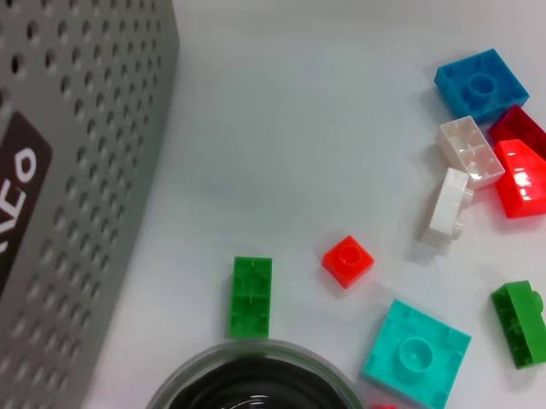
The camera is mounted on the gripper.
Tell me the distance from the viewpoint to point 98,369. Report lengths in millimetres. 205 mm.
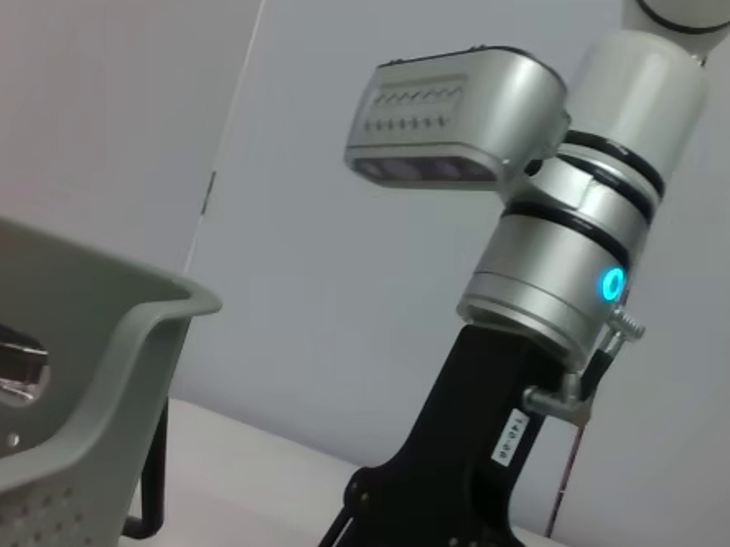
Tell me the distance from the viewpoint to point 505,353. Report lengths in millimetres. 419 mm.
